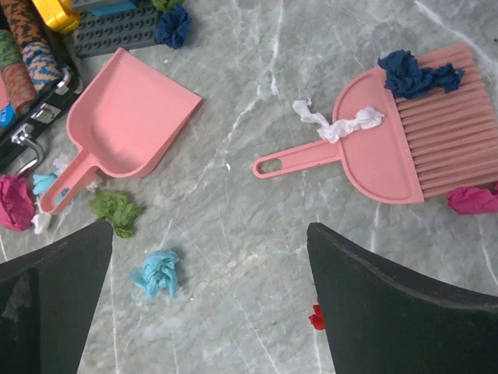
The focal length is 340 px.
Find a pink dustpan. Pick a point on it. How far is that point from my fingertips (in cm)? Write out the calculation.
Where the fingertips would meet: at (207, 228), depth ≈ 14.9 cm
Pink dustpan: at (133, 116), depth ≈ 40.1 cm
Forward = object depth - fingertip depth = 40.1 - 14.9 = 25.2 cm
Right of the fingertips ≈ -9.7 cm
Down from the fingertips ≈ -10.1 cm
Total distance = sqrt(forward^2 + right^2 + down^2) = sqrt(25.2^2 + (-9.7)^2 + (-10.1)^2) = 28.8 cm
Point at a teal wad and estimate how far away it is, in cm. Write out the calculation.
Position in the image: (156, 273)
Edges: (154, 251), (154, 297)
Span in pixels = 297 - 251 = 46 px
True span ≈ 4.6 cm
Depth = focal length * true span / span in pixels = 340 * 4.6 / 46 = 34.0 cm
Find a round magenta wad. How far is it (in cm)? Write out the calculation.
Position in the image: (12, 201)
Edges: (12, 174), (12, 230)
Span in pixels = 230 - 174 = 56 px
True span ≈ 7.0 cm
Depth = focal length * true span / span in pixels = 340 * 7.0 / 56 = 42.5 cm
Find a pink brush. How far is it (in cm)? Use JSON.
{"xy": [382, 157], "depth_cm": 28.1}
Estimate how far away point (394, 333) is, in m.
0.072
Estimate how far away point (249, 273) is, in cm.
31.9
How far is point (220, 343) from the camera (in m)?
0.321
